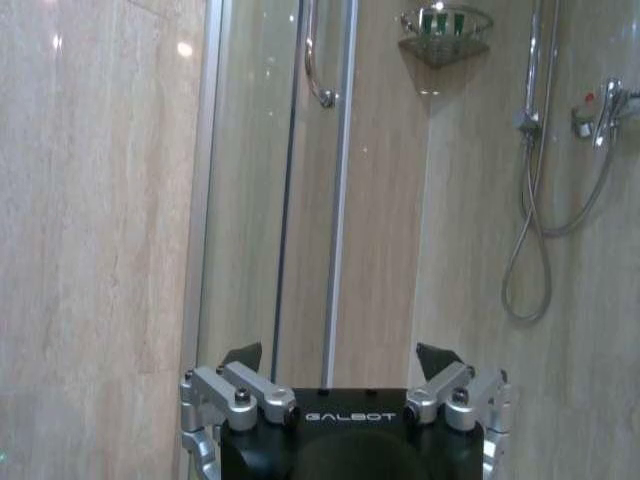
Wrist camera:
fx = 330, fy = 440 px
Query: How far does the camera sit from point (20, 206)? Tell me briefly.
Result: Approximately 23.2 inches.
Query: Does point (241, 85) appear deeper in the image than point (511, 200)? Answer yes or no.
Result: no
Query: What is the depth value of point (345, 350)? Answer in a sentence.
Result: It's roughly 41.9 inches from the lens.
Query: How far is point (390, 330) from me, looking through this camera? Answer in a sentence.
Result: It's roughly 46.9 inches from the lens.
